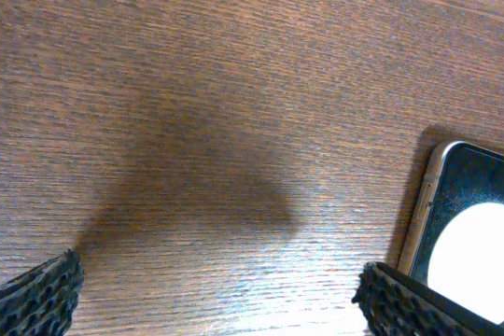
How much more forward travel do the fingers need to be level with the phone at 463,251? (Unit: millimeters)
31 mm.
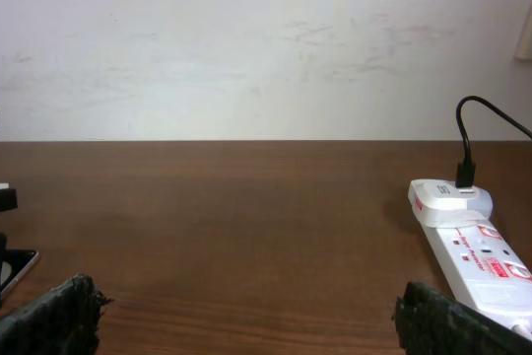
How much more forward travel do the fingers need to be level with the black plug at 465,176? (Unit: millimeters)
233 mm.
